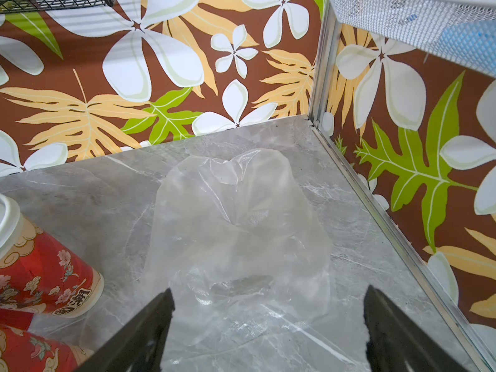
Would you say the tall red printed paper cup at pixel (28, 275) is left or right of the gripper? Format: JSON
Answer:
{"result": "left"}
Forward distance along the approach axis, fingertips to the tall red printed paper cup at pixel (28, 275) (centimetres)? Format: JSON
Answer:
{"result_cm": 8.5}
